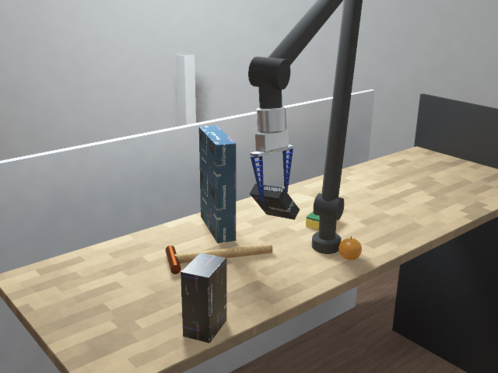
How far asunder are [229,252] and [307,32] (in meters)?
0.609

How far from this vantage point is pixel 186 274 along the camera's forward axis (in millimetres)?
1163

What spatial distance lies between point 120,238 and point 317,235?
0.555 meters

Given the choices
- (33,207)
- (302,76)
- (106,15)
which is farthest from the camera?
(302,76)

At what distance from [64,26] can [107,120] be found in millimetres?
759

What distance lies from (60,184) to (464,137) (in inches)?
60.80

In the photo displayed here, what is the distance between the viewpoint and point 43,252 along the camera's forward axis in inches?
71.22

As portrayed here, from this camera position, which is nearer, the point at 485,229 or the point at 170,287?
the point at 170,287

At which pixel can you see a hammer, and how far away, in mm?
[226, 252], 1532 mm

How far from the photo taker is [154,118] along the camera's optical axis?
4588mm

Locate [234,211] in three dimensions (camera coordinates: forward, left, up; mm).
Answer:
(1608, 40, -70)

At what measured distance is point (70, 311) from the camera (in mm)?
1304

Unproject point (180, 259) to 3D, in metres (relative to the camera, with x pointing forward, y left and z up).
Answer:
(1.502, 0.178, -0.190)

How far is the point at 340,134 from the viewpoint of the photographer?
4.895 ft

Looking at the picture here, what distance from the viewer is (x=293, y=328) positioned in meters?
2.757

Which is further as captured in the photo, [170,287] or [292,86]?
[292,86]

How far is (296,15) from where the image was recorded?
14.551 feet

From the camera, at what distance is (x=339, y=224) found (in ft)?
5.756
